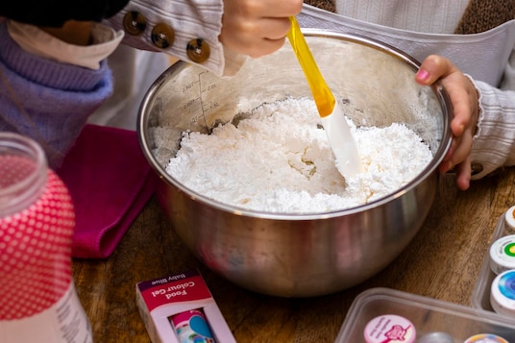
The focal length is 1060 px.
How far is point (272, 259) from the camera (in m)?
0.769
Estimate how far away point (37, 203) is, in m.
0.637
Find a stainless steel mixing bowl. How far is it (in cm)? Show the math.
Position in the image: (297, 234)
Edge pixels: (159, 194), (450, 134)
Size in the image = √((450 - 159)² + (194 - 134)²) = 297 px
Physical size ≈ 22.6 cm
Distance from the camera = focal length × physical size / size in the image = 1060 × 22.6 / 297 = 80.7 cm
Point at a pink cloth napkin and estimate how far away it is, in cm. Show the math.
Position in the image: (106, 187)
Edge pixels: (97, 257), (112, 128)
Size in the image = √((112 - 97)² + (257 - 128)²) = 130 px
Physical size ≈ 11.4 cm
Distance from the camera = focal length × physical size / size in the image = 1060 × 11.4 / 130 = 93.0 cm
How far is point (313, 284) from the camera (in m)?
0.794
